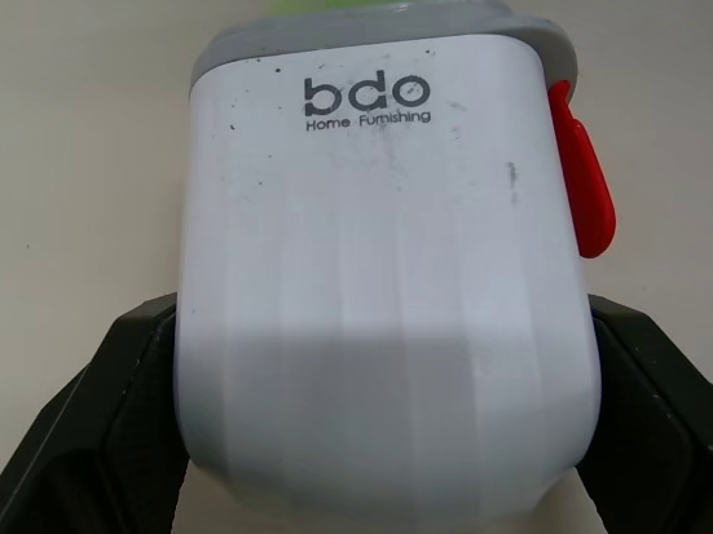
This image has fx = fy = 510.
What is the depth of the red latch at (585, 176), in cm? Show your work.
True span: about 3.2 cm
Opposite edges: (566, 81), (601, 253)
Span in pixels = sqrt((601 - 566)^2 + (253 - 81)^2) = 176 px
Depth = focal length * true span / span in pixels = 510 * 3.2 / 176 = 9.3 cm
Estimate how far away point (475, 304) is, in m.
0.066
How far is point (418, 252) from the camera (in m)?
0.069
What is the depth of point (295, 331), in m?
0.066
